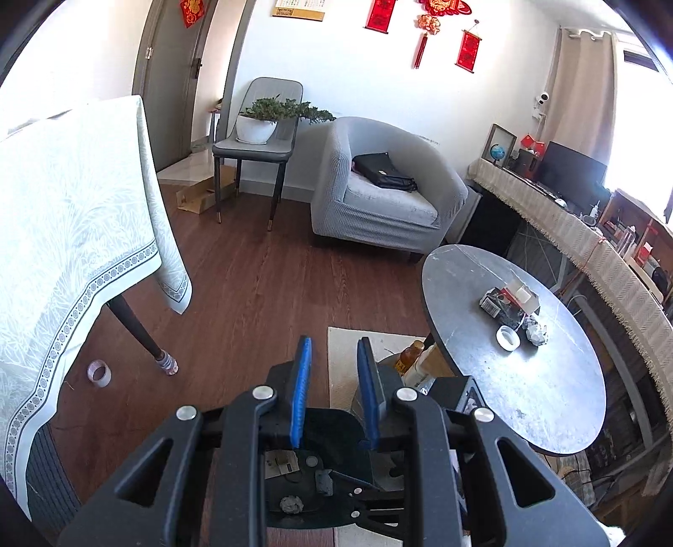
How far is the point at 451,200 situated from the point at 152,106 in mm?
2316

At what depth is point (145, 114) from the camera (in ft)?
4.378

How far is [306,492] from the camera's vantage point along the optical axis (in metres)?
0.484

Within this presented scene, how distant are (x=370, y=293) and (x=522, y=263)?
4.235 feet

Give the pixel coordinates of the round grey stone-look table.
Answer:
(547, 400)

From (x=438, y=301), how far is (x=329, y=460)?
1.620ft

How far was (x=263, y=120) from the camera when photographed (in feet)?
3.581

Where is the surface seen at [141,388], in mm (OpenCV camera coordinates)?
(-581, 329, 565)

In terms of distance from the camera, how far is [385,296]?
1172mm

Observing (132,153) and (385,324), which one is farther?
(385,324)

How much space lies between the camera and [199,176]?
1822 mm

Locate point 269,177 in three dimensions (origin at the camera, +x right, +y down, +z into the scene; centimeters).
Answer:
(-44.6, -69.6, 164.8)

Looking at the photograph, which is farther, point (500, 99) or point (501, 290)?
point (500, 99)

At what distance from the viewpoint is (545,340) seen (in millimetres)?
290

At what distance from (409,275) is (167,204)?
156.5 cm

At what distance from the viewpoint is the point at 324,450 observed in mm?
550

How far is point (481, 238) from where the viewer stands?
1.642 m

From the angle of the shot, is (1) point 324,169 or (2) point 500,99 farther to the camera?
(2) point 500,99
